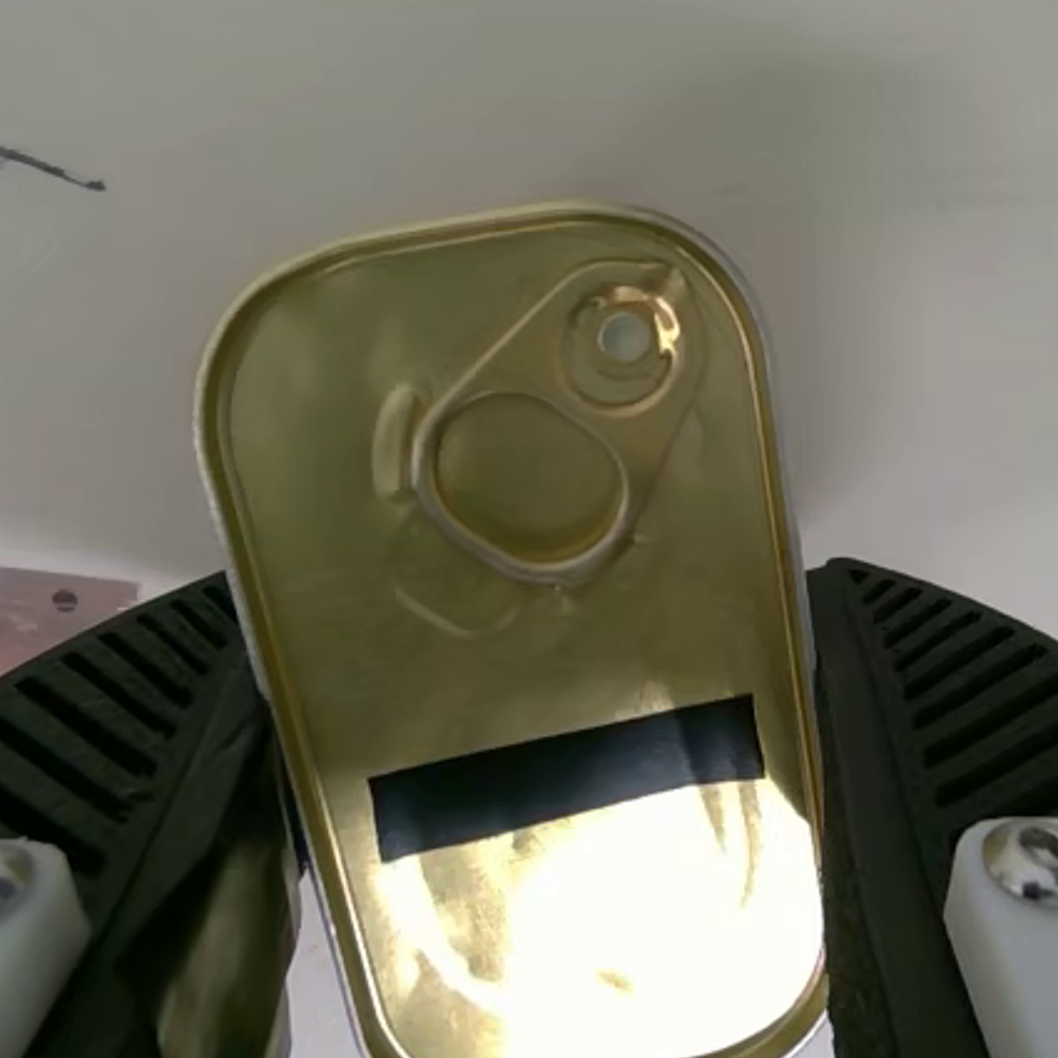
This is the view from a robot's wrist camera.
**Give me the direct distance from the gold tin at (524, 658) to the dark strip at (558, 777).**
1.3 cm

**What is the depth value of the dark strip?
1) 4.9 cm 2) 20.8 cm 3) 10.1 cm**
3) 10.1 cm

**Before I go further, how long is the dark strip?
1) 6.7 cm 2) 4.1 cm**
2) 4.1 cm

